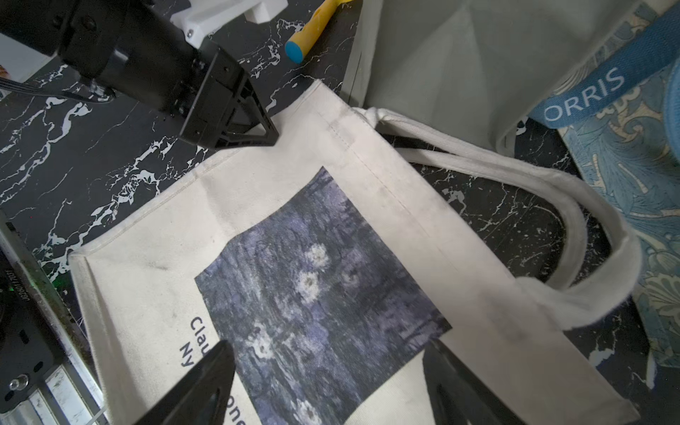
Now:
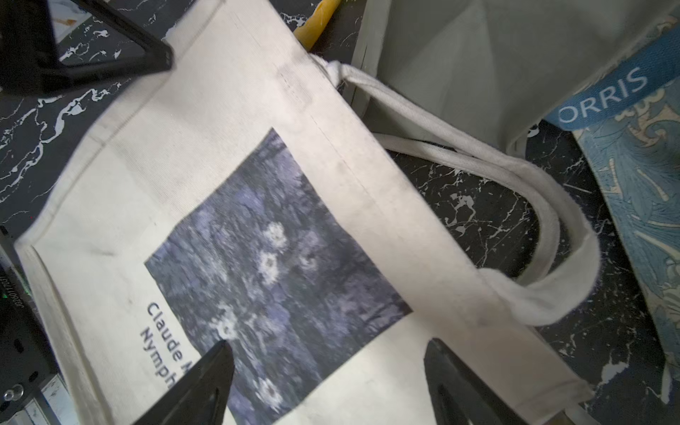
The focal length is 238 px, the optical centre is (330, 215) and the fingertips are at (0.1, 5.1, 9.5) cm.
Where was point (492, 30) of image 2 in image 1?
[478, 33]
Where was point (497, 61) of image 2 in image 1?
[481, 61]
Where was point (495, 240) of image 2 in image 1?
[485, 233]
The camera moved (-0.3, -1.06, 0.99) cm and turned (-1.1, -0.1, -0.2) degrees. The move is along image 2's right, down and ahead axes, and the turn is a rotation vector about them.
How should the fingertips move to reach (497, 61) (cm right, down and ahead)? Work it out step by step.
Same point in image 1: (481, 61)
Lens distortion: small
Without the rotation = (481, 61) rotated by (1.1, 0.1, 0.2) degrees = (484, 55)
Shift in x = 484 − 497 = -13 px
Pixels from centre = 484 − 330 = 154 px
Depth = (focal length × move right − pixels from centre × move ahead) / shift = (238 × (-0.3) − 154 × 0.99) / (-13) = (-71.4 − 152.46) / (-13) = -223.86 / (-13) = 17.2 cm
Right of the camera ≈ 12.1 cm
Down from the camera ≈ -10.4 cm
From the fingertips = (right, down, depth) − fingertips = (12.1, -10.4, 17.2) − (0.1, 5.1, 9.5) = (12.0, -15.5, 7.7) cm
Would closing now pinch that exact spot? no
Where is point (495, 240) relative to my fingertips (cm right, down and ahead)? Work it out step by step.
Same point in image 1: (485, 233)
Lens distortion: small
Without the rotation = (485, 233) rotated by (1.1, 0.1, 0.2) degrees = (485, 229)
Shift in y = 229 − 240 = -11 px
Pixels from centre = 229 − 215 = 14 px
Depth = (focal length × move down − pixels from centre × move ahead) / shift = (238 × (-1.06) − 14 × 0.99) / (-11) = (-252.28 − 13.86) / (-11) = -266.14 / (-11) = 24.2 cm
Right of the camera = (x − centre x) × depth / focal length = (495 − 330) × 24.2 / 238 = 16.8 cm
Down from the camera = (y − centre y) × depth / focal length = (240 − 215) × 24.2 / 238 = 2.5 cm
From the fingertips = (right, down, depth) − fingertips = (16.8, 2.5, 24.2) − (0.1, 5.1, 9.5) = (16.7, -2.6, 14.7) cm
Would closing now pinch that exact spot? no
